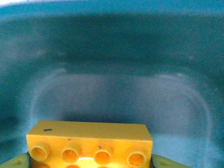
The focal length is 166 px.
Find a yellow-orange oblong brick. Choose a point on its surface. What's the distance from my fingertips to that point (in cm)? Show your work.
Where the fingertips would meet: at (91, 164), depth ≈ 9.3 cm
Yellow-orange oblong brick: at (88, 156), depth ≈ 8.6 cm
Forward = object depth - fingertip depth = 8.6 - 9.3 = -0.7 cm
Right of the fingertips ≈ -0.2 cm
Down from the fingertips ≈ -0.7 cm
Total distance = √(forward² + right² + down²) = √((-0.7)² + (-0.2)² + (-0.7)²) = 1.0 cm
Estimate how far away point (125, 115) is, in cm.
11.5
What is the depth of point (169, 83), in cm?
10.7
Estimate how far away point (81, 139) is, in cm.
8.4
